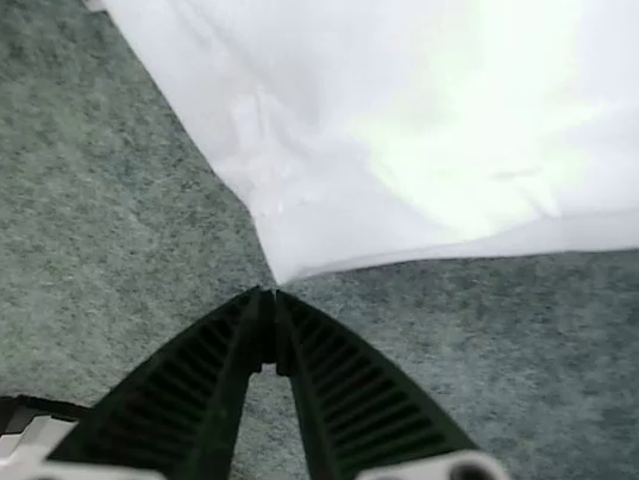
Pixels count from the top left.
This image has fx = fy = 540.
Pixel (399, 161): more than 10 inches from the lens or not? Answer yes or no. no
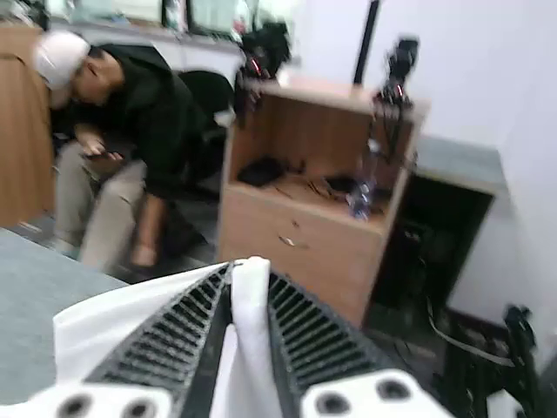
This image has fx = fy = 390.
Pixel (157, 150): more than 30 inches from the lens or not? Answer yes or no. yes
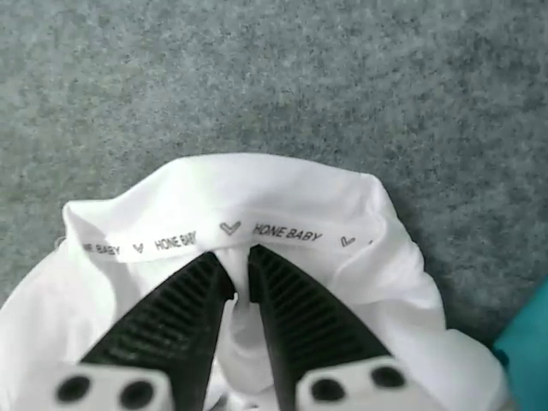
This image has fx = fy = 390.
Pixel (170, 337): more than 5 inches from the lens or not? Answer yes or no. no
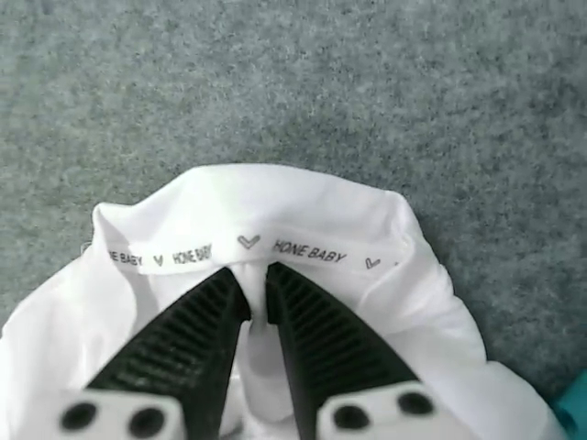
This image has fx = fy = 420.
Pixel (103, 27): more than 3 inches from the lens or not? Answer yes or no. yes
